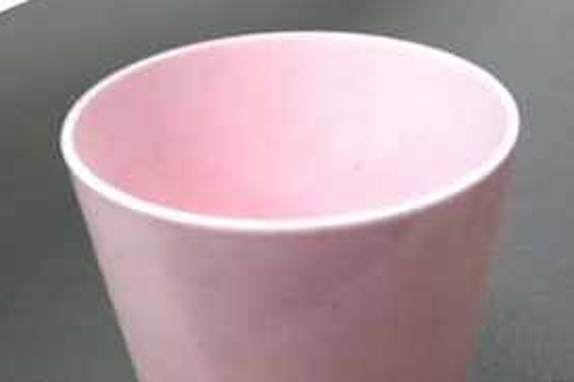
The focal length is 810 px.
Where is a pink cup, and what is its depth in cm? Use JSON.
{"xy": [293, 193], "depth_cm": 17.6}
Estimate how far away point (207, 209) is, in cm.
16.7
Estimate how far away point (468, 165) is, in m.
0.152
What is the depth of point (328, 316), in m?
0.113
